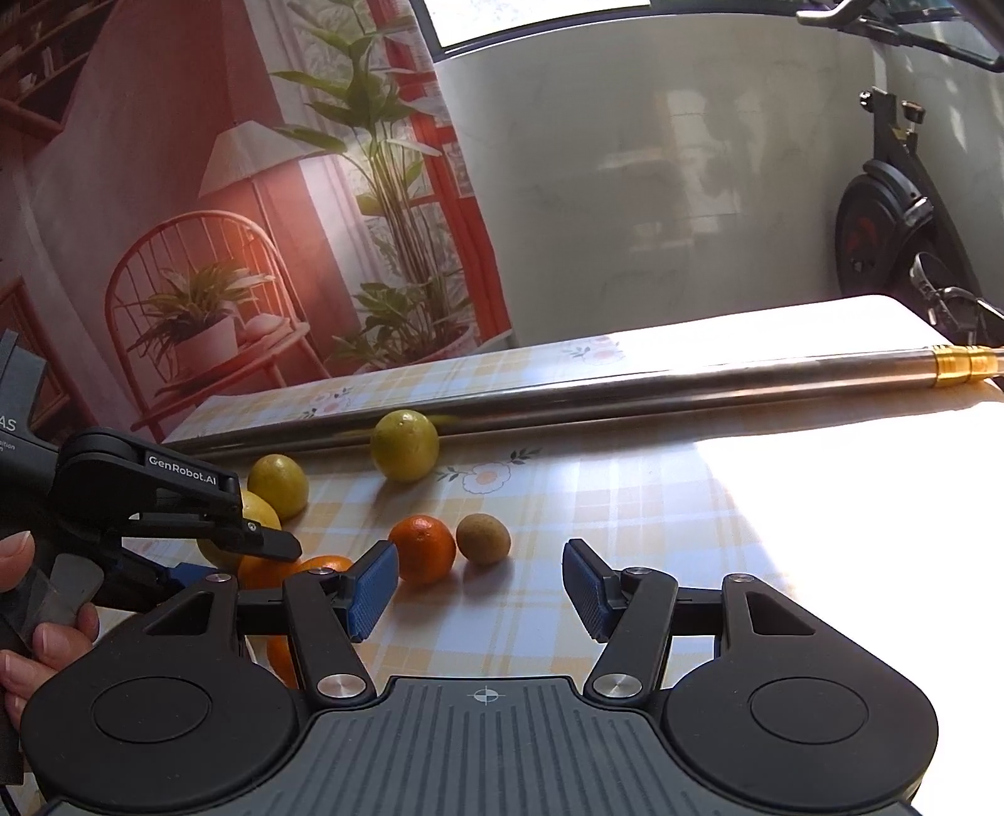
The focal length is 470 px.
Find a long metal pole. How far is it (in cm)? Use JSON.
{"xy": [800, 378], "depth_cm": 24.9}
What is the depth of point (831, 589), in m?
0.16
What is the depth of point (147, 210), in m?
0.68
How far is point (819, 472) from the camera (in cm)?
20.8
